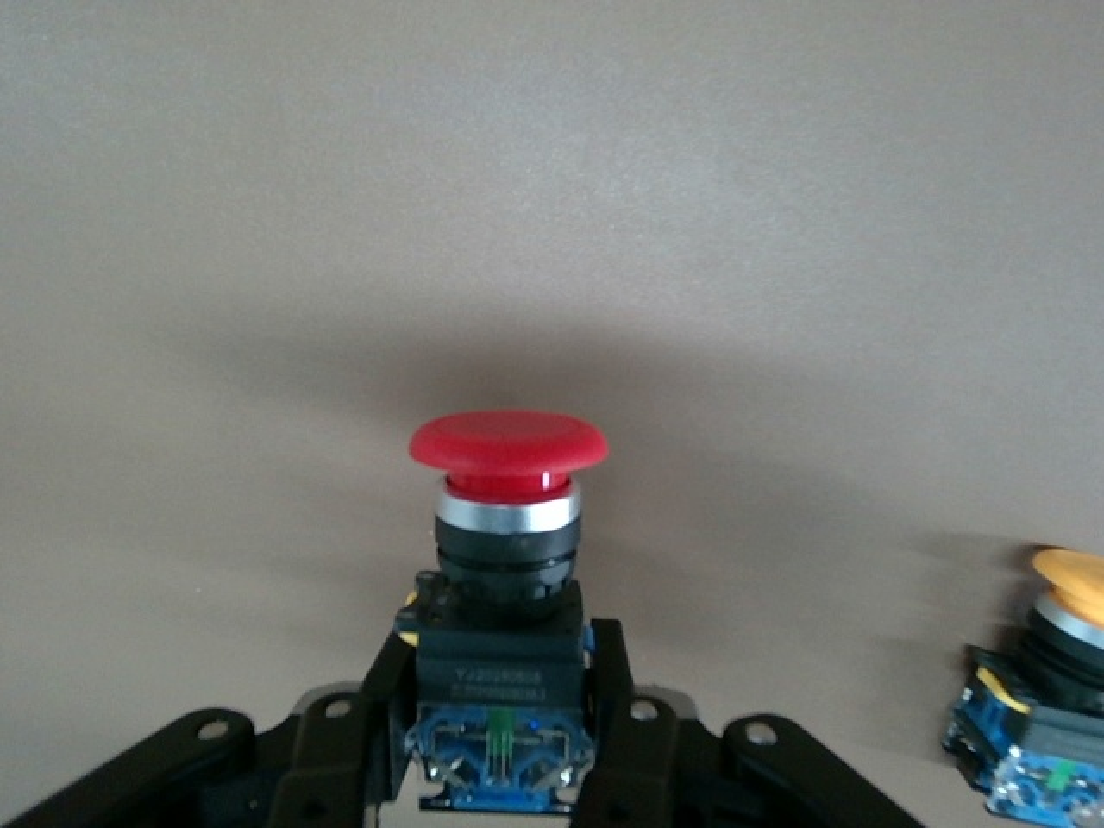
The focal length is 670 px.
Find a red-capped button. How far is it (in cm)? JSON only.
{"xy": [511, 456], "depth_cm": 12.8}
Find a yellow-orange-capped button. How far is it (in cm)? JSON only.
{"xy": [1075, 573], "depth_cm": 19.5}
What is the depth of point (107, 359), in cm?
21.3
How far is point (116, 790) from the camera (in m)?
0.096
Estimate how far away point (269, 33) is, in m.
0.191
